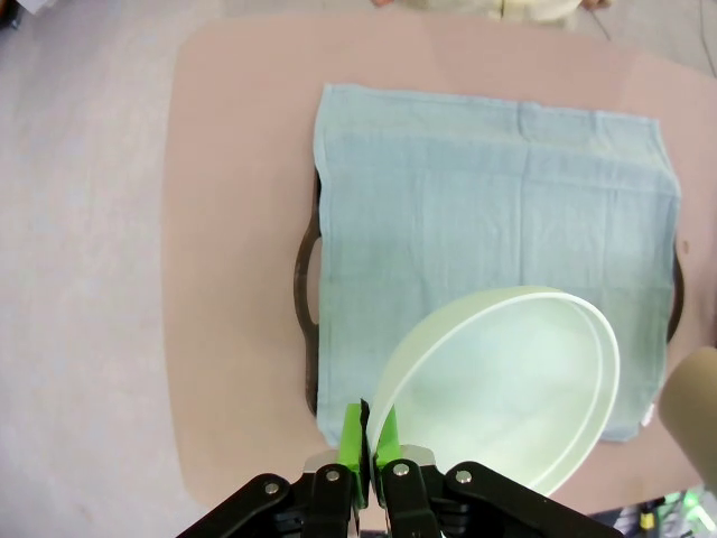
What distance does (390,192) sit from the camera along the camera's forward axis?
1.214 feet

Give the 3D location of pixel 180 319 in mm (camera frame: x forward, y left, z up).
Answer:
(390, 176, -43)

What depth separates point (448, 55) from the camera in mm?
370

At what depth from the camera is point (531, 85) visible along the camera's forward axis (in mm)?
376

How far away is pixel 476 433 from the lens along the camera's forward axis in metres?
0.190

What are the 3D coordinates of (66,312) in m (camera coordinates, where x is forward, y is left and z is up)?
(1.035, 0.882, -0.106)

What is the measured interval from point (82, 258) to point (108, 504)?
0.865 metres

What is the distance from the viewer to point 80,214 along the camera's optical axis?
1.020 m

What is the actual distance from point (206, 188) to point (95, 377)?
3.327 feet

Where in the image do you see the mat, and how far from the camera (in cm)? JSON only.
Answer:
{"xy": [493, 248], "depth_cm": 37.6}

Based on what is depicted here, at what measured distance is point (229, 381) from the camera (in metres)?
0.400

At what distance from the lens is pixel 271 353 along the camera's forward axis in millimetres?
397

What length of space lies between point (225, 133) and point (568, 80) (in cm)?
37.7

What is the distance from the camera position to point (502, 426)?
191 mm

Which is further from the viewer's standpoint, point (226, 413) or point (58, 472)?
point (58, 472)

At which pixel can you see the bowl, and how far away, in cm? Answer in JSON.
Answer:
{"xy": [504, 382], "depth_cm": 18.6}

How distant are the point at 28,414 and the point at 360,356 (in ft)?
4.575

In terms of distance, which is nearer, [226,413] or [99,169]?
[226,413]
